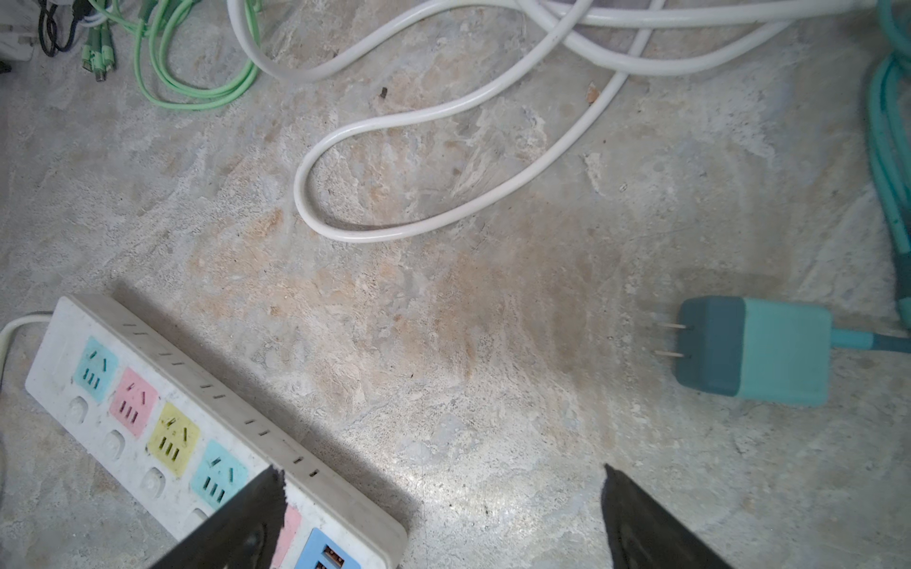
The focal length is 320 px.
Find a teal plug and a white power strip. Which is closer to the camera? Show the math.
Teal plug: pixel (754, 346), depth ≈ 13.6 cm
White power strip: pixel (166, 427), depth ≈ 20.7 cm
Depths: 13.6 < 20.7
Closer to the camera: teal plug
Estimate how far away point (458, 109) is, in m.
0.189
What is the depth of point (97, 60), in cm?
28.3
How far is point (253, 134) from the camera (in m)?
0.242
